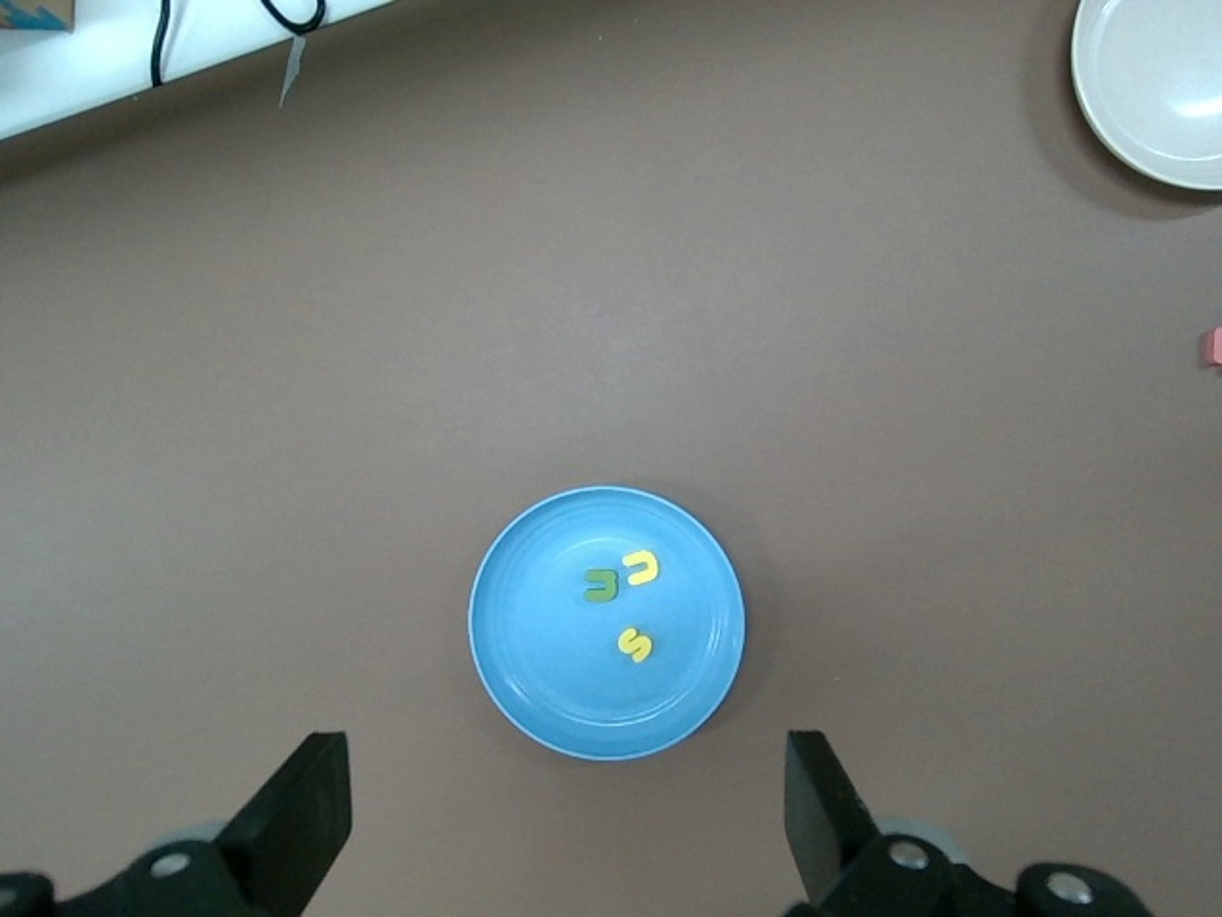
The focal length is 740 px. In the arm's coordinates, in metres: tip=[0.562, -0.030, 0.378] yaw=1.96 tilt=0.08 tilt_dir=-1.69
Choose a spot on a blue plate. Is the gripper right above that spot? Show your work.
Blue plate: at (608, 619)
Going straight down, the gripper lands at: (642, 527)
Error right in the image ≈ -0.027 m
Error up in the image ≈ -0.068 m
Image right, in the arm's axes = (cos(yaw), sin(yaw)) = (cos(1.96), sin(1.96)) = (-0.379, 0.925)
Image up, in the arm's axes = (-sin(yaw), cos(yaw)) = (-0.925, -0.379)
Move = error right × image right + error up × image up = -0.027 × (-0.379, 0.925) + (-0.068) × (-0.925, -0.379) = (0.073, 0.001) m
Target = tip + move = (0.562, -0.030) + (0.073, 0.001) = (0.635, -0.029) m
Distance to move = √(0.073² + 0.001²) = 0.073 m
Lined up (within 0.02 m)? 0.073 ≥ 0.02, so no
